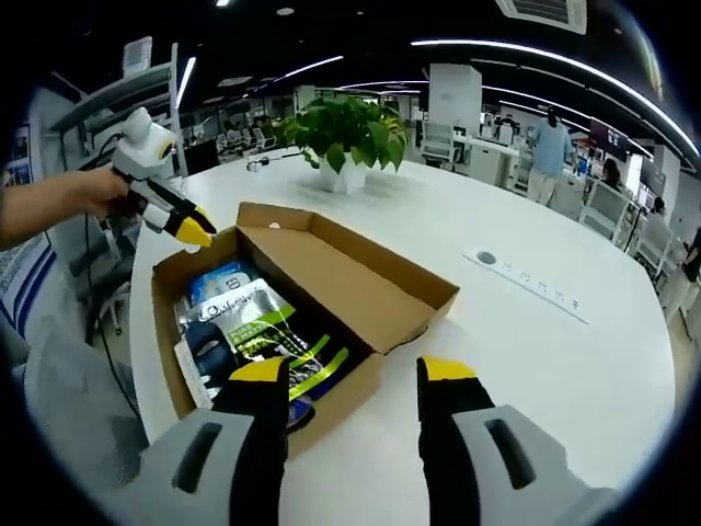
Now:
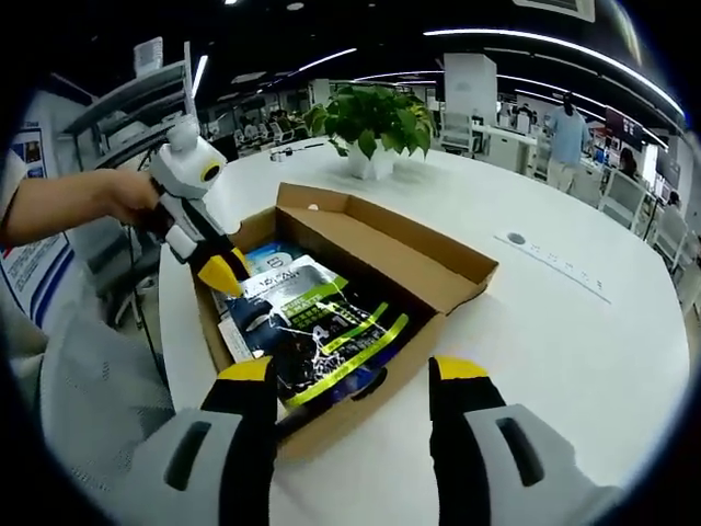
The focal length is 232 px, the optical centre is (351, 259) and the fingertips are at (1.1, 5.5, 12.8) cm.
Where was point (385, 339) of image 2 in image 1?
[321, 374]
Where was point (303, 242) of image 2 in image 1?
[260, 264]
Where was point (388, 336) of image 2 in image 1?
[324, 372]
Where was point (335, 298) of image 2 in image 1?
[280, 327]
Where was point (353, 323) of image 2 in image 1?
[293, 355]
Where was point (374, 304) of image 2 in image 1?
[316, 335]
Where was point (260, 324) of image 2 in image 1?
[209, 350]
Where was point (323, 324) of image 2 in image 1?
[265, 354]
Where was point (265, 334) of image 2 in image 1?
[213, 360]
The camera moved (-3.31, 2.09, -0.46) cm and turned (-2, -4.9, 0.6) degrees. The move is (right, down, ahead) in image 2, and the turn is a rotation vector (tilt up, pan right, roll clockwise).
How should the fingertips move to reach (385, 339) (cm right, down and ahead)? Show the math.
In image 1: (321, 374)
Lens distortion: small
With the camera's turn undone = (321, 374) rotated by (2, 4.9, -0.6) degrees = (342, 364)
Parallax in x = 342 - 385 = -43 px
Pixels from centre = 342 - 351 = -9 px
Depth = (focal length · move right - pixels from centre · move ahead) / parallax = (232 · (-3.31) - (-9) · (-0.46)) / (-43) = (-767.92 - 4.14) / (-43) = -772.06 / (-43) = 18.0 cm
Right of the camera ≈ 2.7 cm
Down from the camera ≈ 6.5 cm
From the fingertips = (right, down, depth) - fingertips = (2.7, 6.5, 18.0) - (1.1, 5.5, 12.8) = (1.6, 1.0, 5.2) cm
Is that point where the fingertips would close? no
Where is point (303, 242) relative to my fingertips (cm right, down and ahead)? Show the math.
In image 1: (260, 264)
Lens distortion: too large to triangulate
Estimated depth ≈ 30.3 cm
Right of the camera = (x - centre x) · depth / focal length = (303 - 351) · 30.3 / 232 = -6.3 cm
Down from the camera = (y - centre y) · depth / focal length = (242 - 259) · 30.3 / 232 = -2.2 cm
From the fingertips = (right, down, depth) - fingertips = (-6.3, -2.2, 30.3) - (1.1, 5.5, 12.8) = (-7.4, -7.7, 17.5) cm
Is that point where the fingertips would close? no
